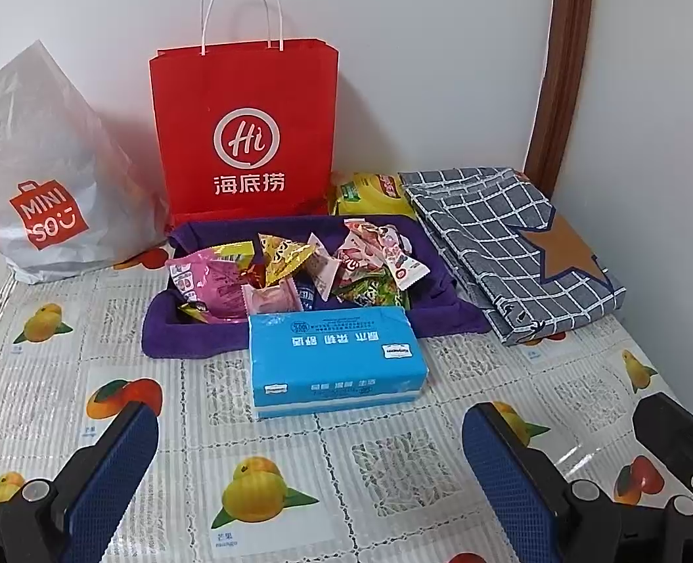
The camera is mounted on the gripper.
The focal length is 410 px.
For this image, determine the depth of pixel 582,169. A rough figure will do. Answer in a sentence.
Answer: The depth is 67 cm.
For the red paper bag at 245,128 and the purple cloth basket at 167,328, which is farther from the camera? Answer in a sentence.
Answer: I'd go with the red paper bag.
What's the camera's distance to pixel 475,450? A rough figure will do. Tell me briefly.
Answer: Somewhere near 10 cm.
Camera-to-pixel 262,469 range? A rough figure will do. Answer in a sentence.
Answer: Its depth is about 31 cm.
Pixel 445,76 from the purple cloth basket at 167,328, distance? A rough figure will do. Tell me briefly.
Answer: Looks like 59 cm.
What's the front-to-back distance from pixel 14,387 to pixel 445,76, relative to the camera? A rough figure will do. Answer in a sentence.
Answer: It's 30 cm farther away.
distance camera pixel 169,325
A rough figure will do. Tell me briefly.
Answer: About 38 cm.
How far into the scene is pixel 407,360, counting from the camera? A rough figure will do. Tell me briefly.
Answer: Somewhere near 35 cm.
